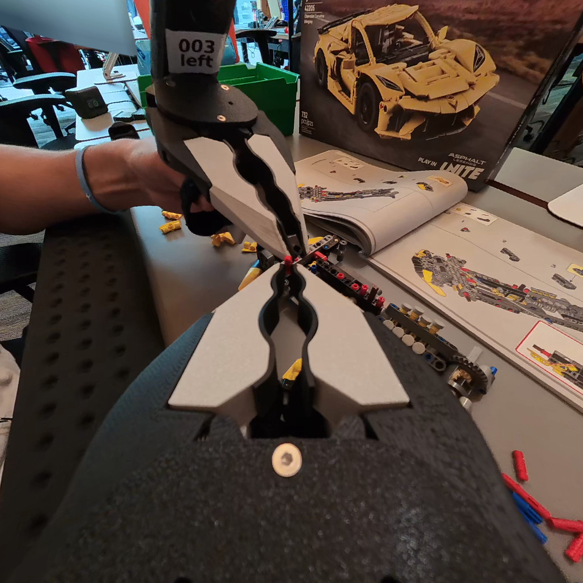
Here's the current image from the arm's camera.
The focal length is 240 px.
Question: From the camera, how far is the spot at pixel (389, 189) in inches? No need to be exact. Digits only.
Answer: 13

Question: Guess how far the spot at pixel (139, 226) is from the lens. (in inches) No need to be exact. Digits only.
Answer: 13

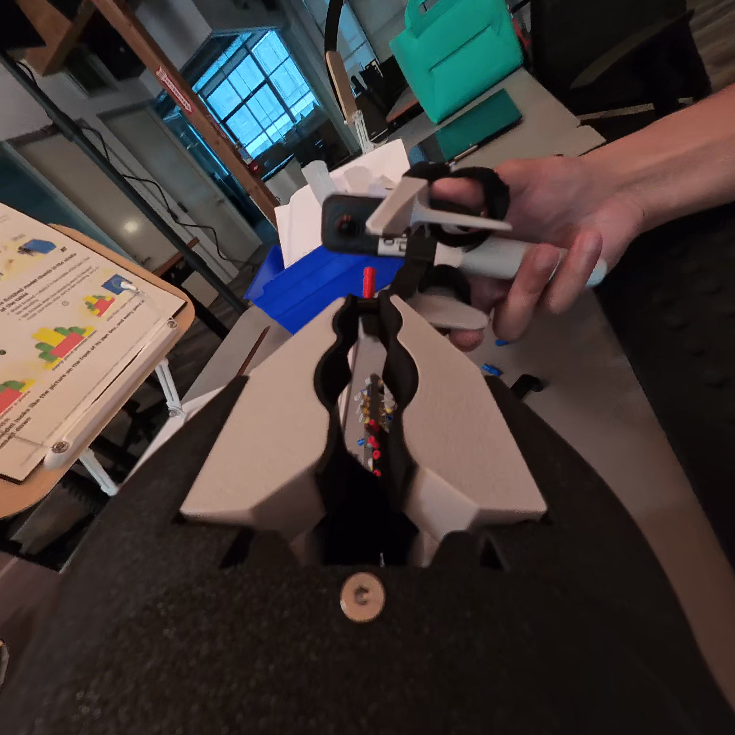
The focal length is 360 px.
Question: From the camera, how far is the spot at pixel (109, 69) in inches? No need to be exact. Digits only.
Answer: 171

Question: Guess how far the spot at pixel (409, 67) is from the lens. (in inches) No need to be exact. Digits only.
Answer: 40

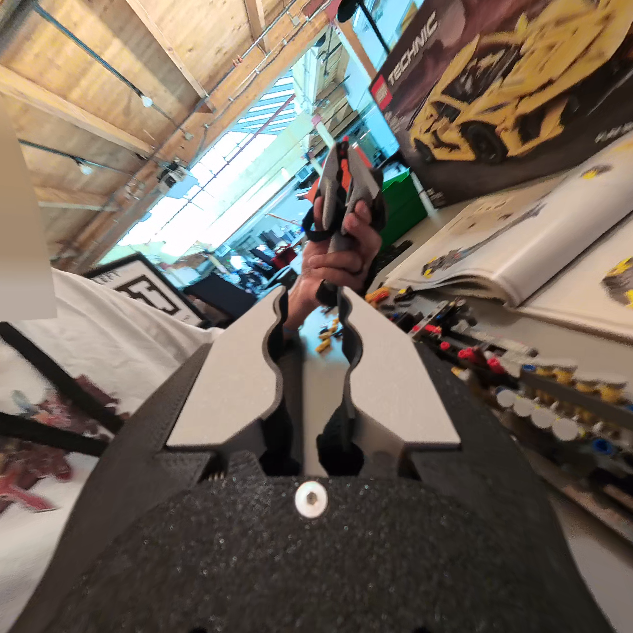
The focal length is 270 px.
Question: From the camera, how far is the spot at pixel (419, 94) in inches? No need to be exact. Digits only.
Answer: 16

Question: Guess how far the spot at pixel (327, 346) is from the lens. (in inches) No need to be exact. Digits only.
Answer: 16

